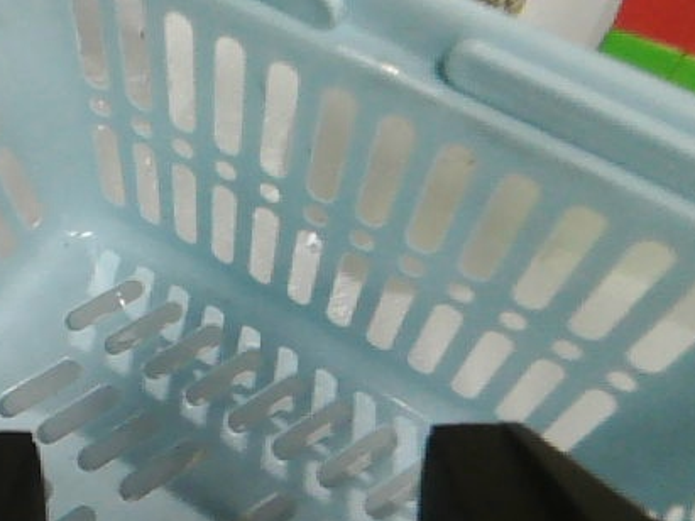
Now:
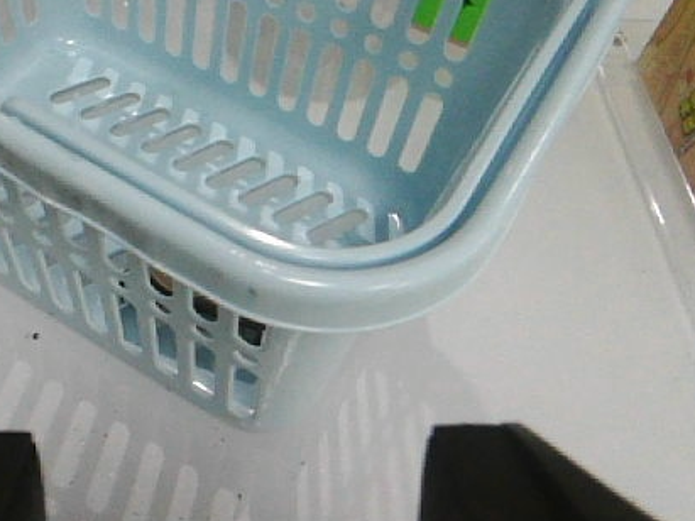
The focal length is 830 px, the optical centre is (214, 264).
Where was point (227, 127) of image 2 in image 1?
[297, 354]
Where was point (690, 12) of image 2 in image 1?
out of view
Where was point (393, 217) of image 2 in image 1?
hidden
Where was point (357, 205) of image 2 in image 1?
hidden
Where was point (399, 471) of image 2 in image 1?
out of view
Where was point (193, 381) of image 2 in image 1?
out of view
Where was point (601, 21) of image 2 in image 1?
out of view
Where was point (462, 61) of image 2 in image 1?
[660, 377]
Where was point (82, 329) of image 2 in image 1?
out of view
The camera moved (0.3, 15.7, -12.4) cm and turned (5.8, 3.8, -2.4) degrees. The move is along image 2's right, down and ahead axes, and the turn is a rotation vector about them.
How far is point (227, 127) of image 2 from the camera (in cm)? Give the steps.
Match in image 1: (297, 354)
Lens distortion: small
Corrected for the turn = (297, 354) rotated by (-5.8, -3.8, 2.4) degrees = (237, 442)
Parallax in y = 442 - 127 = 315 px
Pixels from centre = 442 - 264 = 178 px
Depth = (focal length * move down - pixels from centre * move ahead) / parallax = (830 * 15.7 - 178 * (-12.4)) / 315 = (13031 - (-2207.2)) / 315 = 15238.2 / 315 = 48.4 cm
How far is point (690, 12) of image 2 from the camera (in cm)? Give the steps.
Match in image 1: out of view, so can't triangulate
Depth ~ 48.1 cm
